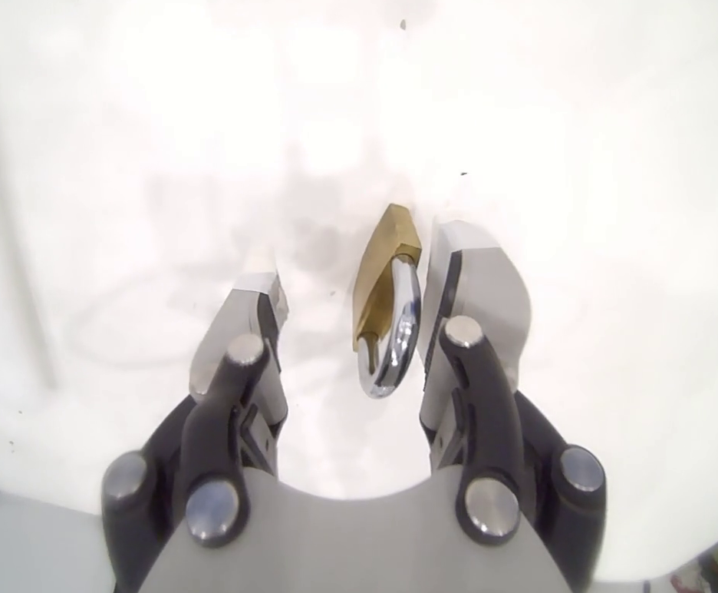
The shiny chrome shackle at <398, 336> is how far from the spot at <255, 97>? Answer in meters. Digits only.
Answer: 0.087
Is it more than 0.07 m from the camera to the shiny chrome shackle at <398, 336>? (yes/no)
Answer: Yes
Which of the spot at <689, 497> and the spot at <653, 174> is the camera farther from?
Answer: spot at <689, 497>
